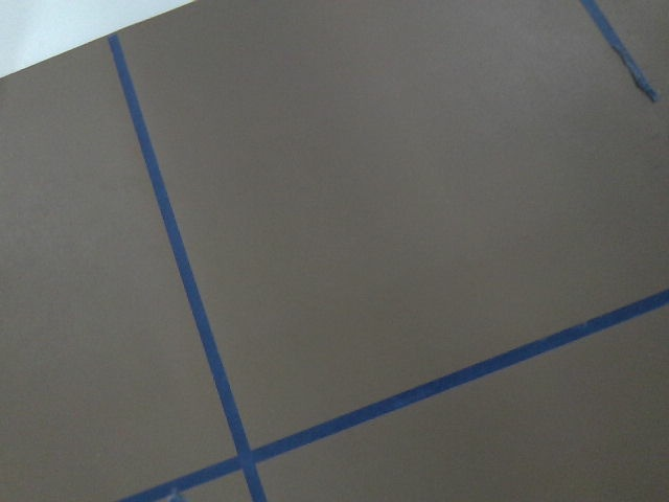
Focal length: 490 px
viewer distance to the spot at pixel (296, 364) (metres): 0.37
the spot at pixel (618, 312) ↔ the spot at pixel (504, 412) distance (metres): 0.11
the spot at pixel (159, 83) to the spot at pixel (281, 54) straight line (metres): 0.11
